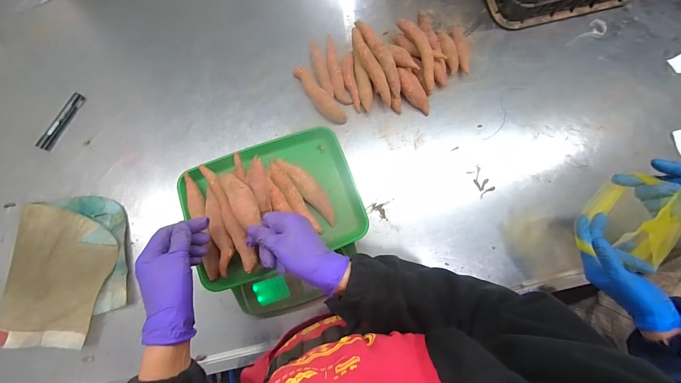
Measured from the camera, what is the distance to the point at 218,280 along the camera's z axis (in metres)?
0.49

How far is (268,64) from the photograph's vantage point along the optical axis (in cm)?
72.5

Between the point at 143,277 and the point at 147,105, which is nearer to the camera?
the point at 143,277

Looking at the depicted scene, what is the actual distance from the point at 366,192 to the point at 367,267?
0.984ft

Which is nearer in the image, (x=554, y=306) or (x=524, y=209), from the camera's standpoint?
(x=554, y=306)

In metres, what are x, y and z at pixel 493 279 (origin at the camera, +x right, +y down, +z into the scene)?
(0.306, 0.175, 0.601)

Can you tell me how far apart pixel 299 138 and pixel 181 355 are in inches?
14.63

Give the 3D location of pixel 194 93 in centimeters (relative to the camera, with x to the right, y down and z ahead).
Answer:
(-34.0, -22.9, 70.0)

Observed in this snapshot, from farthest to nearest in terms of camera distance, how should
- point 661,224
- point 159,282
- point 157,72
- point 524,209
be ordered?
point 157,72 → point 524,209 → point 661,224 → point 159,282

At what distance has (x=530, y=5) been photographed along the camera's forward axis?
27.05 inches

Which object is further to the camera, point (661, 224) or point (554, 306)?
point (661, 224)

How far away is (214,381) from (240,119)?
0.54 metres

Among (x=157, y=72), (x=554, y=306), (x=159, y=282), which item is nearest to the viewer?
(x=554, y=306)

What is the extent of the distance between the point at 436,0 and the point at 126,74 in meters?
0.77

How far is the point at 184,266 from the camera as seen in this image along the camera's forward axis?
37.0cm

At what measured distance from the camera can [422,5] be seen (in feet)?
2.46

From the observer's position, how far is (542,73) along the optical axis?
2.296 ft

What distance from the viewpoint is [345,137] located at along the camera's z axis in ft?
2.22

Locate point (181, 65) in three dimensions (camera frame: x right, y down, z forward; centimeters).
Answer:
(-38.2, -30.5, 72.5)

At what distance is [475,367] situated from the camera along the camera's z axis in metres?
0.23

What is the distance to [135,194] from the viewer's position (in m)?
0.64

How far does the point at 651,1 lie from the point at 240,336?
1.25 metres

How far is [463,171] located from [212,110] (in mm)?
577
